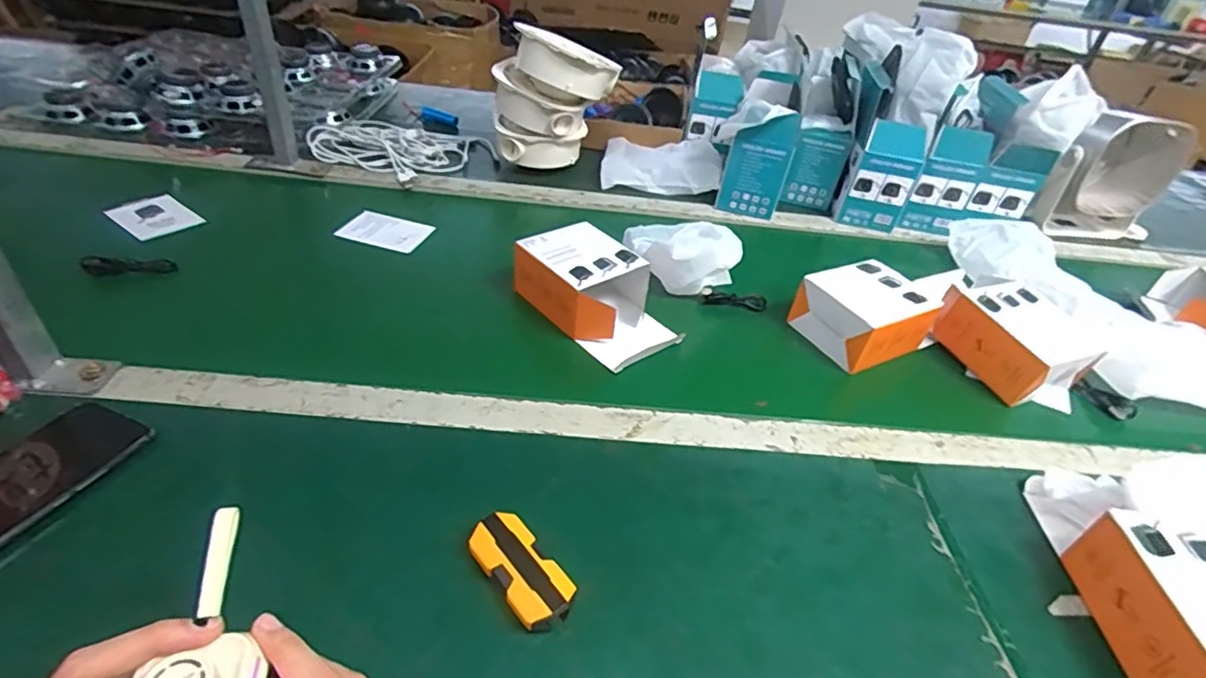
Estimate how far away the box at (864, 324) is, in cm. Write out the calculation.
Opposite edges: (802, 278), (926, 345)
Actual size ~ 15.5 cm
Size in the image = sqrt((926 - 802)**2 + (345 - 278)**2) = 141 px
Focal length ~ 590 px
Depth = focal length * actual size / size in the image = 590 * 15.5 / 141 = 64.9 cm
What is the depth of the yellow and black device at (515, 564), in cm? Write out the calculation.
Opposite edges: (484, 517), (561, 619)
Actual size ~ 8.3 cm
Size in the image = sqrt((561 - 484)**2 + (619 - 517)**2) = 128 px
Depth = focal length * actual size / size in the image = 590 * 8.3 / 128 = 38.3 cm
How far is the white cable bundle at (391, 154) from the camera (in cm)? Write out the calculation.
Opposite edges: (305, 133), (497, 165)
Actual size ~ 29.7 cm
Size in the image = sqrt((497 - 305)**2 + (165 - 133)**2) = 195 px
Depth = focal length * actual size / size in the image = 590 * 29.7 / 195 = 89.9 cm
